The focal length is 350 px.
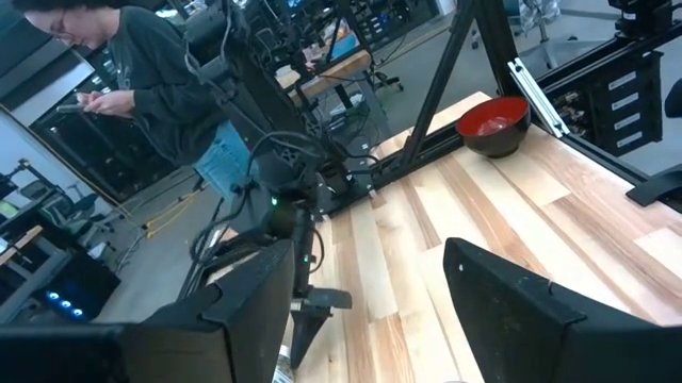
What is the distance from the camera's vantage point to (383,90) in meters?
3.898

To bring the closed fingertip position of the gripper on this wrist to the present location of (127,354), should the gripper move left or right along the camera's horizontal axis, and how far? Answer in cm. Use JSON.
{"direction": "left", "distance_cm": 3.2}

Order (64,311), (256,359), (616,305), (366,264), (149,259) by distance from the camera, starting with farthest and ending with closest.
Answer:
(149,259) > (64,311) > (366,264) > (616,305) > (256,359)

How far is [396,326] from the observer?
43.3 centimetres

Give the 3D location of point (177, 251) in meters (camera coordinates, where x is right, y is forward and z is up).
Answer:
(-1.659, 3.440, -0.567)

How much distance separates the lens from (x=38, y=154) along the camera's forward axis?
4.350 m

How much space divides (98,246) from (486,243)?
196.42 inches

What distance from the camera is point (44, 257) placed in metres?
3.339

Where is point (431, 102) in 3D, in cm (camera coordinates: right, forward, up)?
(15.9, 62.5, 16.8)

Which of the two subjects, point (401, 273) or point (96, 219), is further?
point (96, 219)

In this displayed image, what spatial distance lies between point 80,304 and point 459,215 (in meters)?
3.866

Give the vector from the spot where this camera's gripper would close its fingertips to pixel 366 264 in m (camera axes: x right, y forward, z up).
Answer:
(0.026, 0.443, -0.092)

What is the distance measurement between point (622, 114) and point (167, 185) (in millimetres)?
5496

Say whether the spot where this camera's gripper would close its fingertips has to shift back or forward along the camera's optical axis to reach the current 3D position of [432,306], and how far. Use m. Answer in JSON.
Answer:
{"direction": "forward", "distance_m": 0.320}

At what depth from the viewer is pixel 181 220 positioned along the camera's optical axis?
161.73 inches

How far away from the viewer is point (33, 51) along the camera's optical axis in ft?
13.723

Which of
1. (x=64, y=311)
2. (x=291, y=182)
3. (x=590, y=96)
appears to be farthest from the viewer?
(x=64, y=311)

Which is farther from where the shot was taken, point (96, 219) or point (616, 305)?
point (96, 219)

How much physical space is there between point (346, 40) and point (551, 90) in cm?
164.7

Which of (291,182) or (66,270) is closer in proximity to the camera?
(291,182)

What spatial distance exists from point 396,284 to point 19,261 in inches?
161.35

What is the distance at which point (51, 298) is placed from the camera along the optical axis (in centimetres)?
304.8

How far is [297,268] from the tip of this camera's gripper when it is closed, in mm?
362

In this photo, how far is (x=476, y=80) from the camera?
2940 mm

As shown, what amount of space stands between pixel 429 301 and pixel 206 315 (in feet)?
1.361

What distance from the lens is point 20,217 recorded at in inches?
133.78

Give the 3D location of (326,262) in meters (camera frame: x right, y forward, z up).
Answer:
(-0.029, 0.608, -0.118)
